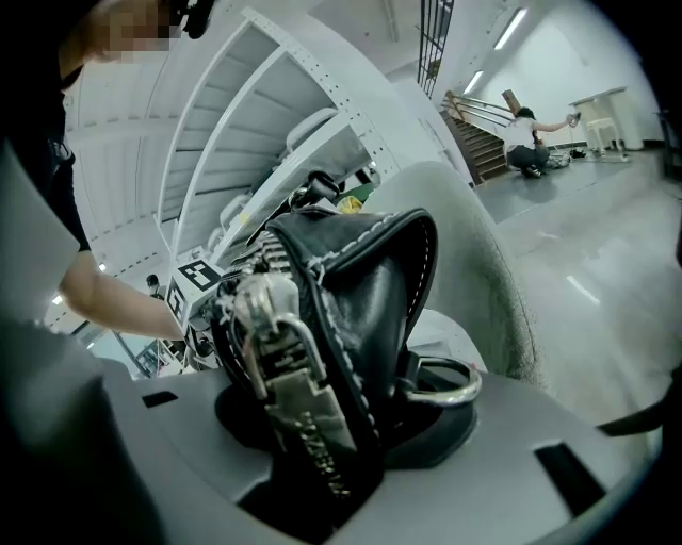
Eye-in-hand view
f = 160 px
> What's the distance from my viewpoint to the surface at (471, 169)? (in centimetres)
198.4 centimetres, roughly.
> Tell me the distance from the viewpoint to the surface at (253, 205). (in centimetres)
It's 59.0 centimetres away.
> The surface at (386, 153) is how far from the camera? (in centimetres)
Depth: 37.3 centimetres.
> what is distance between the surface at (347, 161) and the surface at (458, 267)
(in centimetres)
Close to 84.0 centimetres.
> camera to the surface at (458, 267) distance pls
(in centimetres)
16.8 centimetres, roughly.
